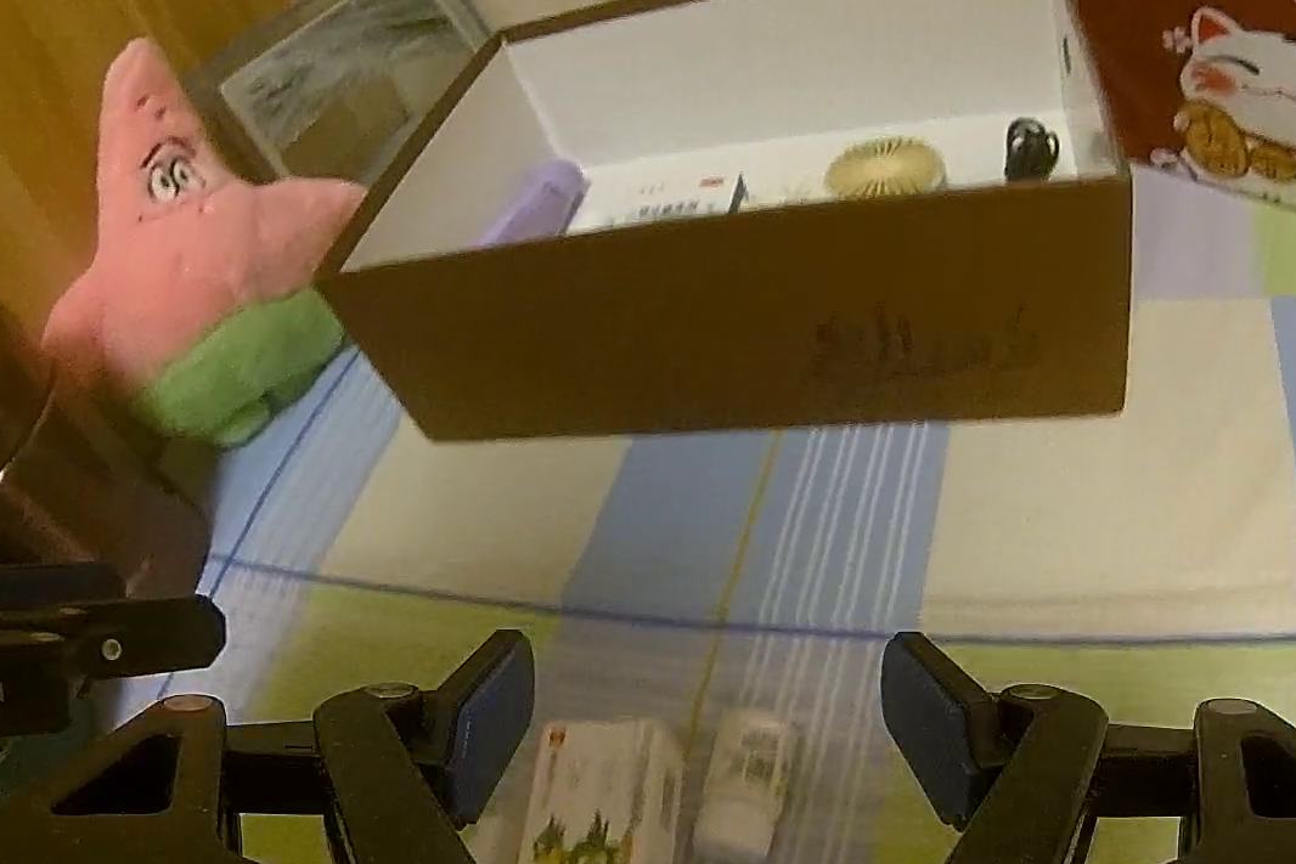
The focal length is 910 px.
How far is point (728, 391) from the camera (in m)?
0.390
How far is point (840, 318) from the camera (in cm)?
34.3
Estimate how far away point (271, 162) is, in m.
0.585
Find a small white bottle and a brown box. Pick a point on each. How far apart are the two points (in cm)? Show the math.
Small white bottle: pixel (747, 779), depth ≈ 27.9 cm
Brown box: pixel (976, 297), depth ≈ 32.0 cm
Offset in the image plane ≈ 18.3 cm
Depth offset = 32.0 − 27.9 = 4.1 cm
Distance = √(offset in the image plane² + depth offset²) = √(18.3² + 4.1²) = 18.8 cm
